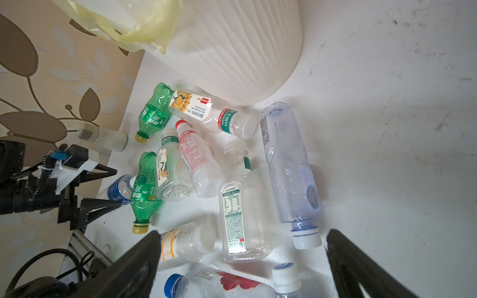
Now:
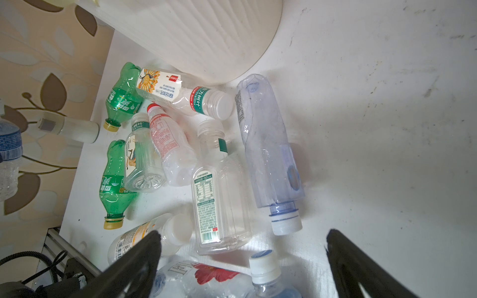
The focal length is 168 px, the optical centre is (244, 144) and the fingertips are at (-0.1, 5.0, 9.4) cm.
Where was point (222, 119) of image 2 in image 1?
[246, 138]
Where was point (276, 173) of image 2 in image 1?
[297, 192]
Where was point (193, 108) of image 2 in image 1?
[220, 127]
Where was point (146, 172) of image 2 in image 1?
[175, 183]
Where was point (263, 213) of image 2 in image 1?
[283, 228]
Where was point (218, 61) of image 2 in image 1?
[245, 88]
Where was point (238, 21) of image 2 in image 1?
[266, 58]
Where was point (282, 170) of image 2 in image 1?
[302, 189]
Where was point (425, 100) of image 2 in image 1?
[437, 134]
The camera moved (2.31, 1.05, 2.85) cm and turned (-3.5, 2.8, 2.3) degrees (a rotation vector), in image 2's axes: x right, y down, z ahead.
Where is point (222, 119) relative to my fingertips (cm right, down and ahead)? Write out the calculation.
Match in image 1: (246, 138)
Lens distortion: small
Without the rotation = (246, 138) rotated by (3.5, -2.8, -2.3) degrees = (237, 128)
Shift in x = 237 − 222 = 15 px
Pixels from centre = 237 − 244 = -7 px
Depth = (focal length × move right − pixels from centre × move ahead) ÷ shift = (168 × 2.31 − (-7) × 2.85) ÷ 15 = (388.08 − (-19.95)) ÷ 15 = 408.03 ÷ 15 = 27.2 cm
Right of the camera ≈ -3.6 cm
Down from the camera ≈ -3.9 cm
Offset = (right, down, depth) − fingertips = (-3.6, -3.9, 27.2) − (-0.1, 5.0, 9.4) = (-3.5, -8.9, 17.8) cm
Between the fingers? no
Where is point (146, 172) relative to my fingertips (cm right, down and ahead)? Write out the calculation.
Match in image 1: (175, 183)
Lens distortion: small
Without the rotation = (175, 183) rotated by (3.5, -2.8, -2.3) degrees = (168, 176)
Shift in x = 168 − 146 = 22 px
Pixels from centre = 168 − 244 = -76 px
Depth = (focal length × move right − pixels from centre × move ahead) ÷ shift = (168 × 2.31 − (-76) × 2.85) ÷ 22 = (388.08 − (-216.6)) ÷ 22 = 604.68 ÷ 22 = 27.5 cm
Right of the camera ≈ -16.2 cm
Down from the camera ≈ 4.2 cm
Offset = (right, down, depth) − fingertips = (-16.2, 4.2, 27.5) − (-0.1, 5.0, 9.4) = (-16.1, -0.8, 18.1) cm
Between the fingers? no
